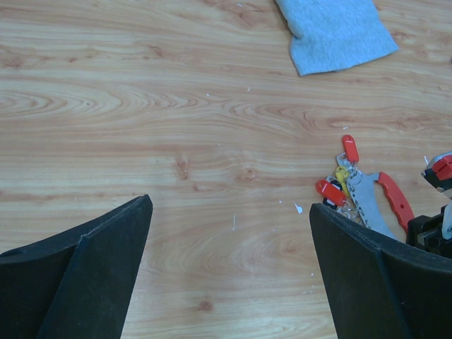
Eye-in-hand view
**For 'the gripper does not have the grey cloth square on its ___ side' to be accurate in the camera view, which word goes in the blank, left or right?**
left

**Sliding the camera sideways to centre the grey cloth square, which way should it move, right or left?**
right

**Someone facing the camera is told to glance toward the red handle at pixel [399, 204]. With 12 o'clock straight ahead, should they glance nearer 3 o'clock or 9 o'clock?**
9 o'clock

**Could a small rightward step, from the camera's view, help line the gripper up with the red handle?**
yes

